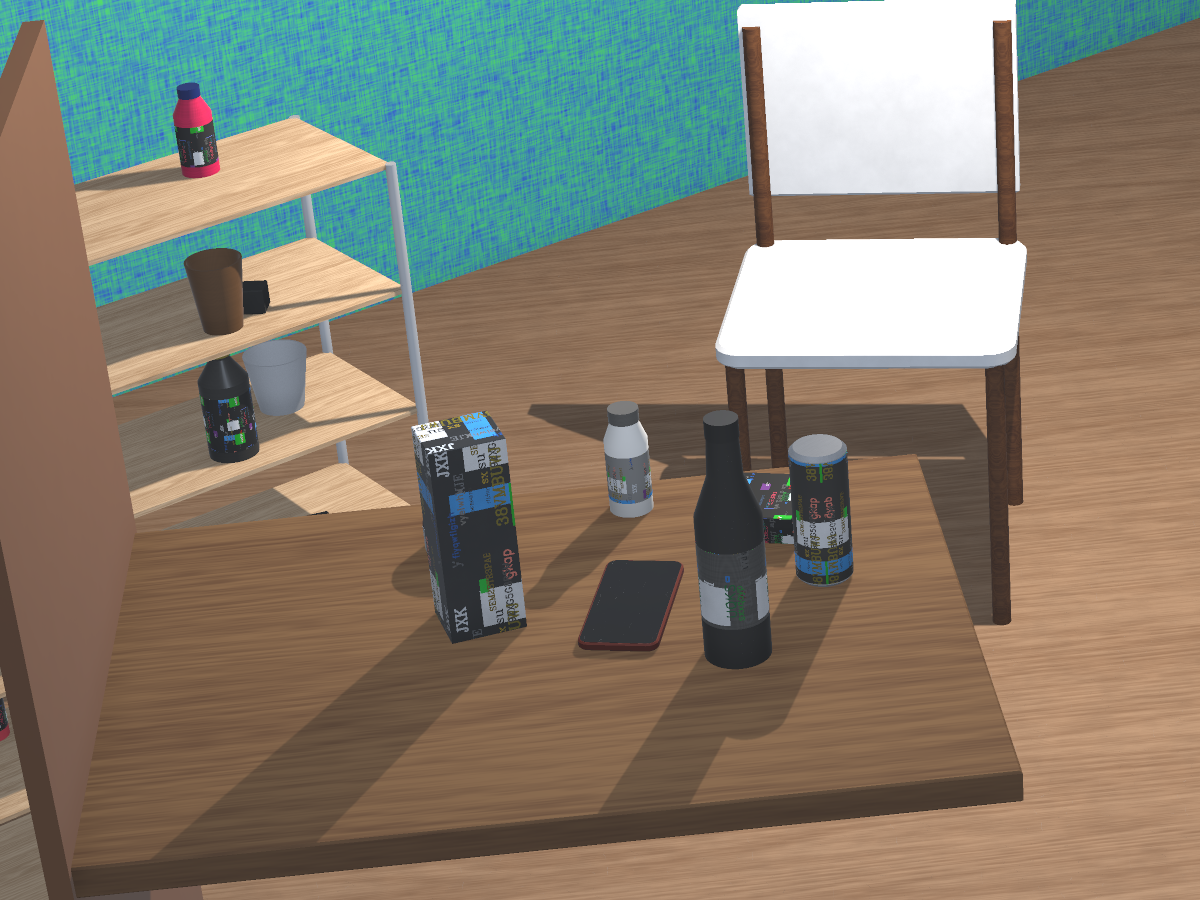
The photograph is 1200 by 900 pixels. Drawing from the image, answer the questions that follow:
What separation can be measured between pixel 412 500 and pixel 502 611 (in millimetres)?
2308

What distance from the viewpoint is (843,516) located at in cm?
263.4

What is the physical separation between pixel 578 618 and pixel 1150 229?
326.9 centimetres

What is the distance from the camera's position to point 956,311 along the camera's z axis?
14.154 ft

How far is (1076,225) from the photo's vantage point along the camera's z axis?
5725 millimetres

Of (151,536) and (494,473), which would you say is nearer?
(494,473)

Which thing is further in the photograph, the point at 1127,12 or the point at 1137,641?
the point at 1127,12

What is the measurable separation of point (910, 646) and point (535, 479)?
243.2 centimetres

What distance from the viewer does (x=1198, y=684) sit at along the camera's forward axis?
4199 mm

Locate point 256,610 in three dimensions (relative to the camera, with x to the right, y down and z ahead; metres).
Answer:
(-0.320, 0.150, 2.716)

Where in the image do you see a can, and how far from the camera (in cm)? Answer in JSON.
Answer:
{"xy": [821, 510], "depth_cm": 262.2}

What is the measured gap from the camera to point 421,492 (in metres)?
2.615

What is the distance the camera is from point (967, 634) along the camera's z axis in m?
2.566

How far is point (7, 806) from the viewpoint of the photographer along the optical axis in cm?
384.3

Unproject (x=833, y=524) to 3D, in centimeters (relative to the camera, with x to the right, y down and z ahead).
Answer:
(21.1, 6.7, 263.1)

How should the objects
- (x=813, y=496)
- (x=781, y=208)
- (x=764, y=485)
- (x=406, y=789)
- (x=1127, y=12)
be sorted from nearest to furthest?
1. (x=406, y=789)
2. (x=813, y=496)
3. (x=764, y=485)
4. (x=781, y=208)
5. (x=1127, y=12)

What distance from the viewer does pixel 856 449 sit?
495.1 centimetres

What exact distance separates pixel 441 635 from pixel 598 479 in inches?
90.46

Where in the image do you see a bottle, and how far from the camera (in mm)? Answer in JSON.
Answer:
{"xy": [627, 462], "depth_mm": 2788}
